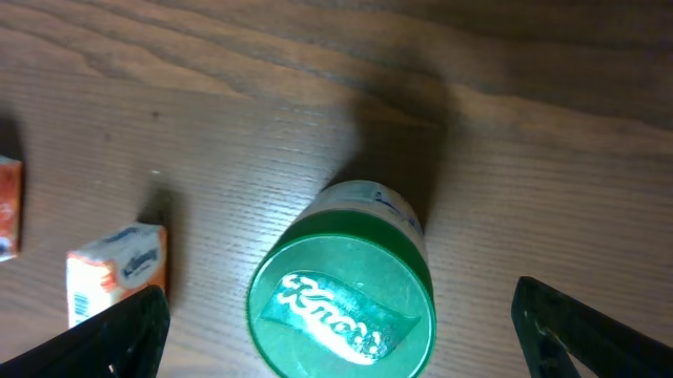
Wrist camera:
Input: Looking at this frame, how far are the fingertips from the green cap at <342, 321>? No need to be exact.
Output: 2 centimeters
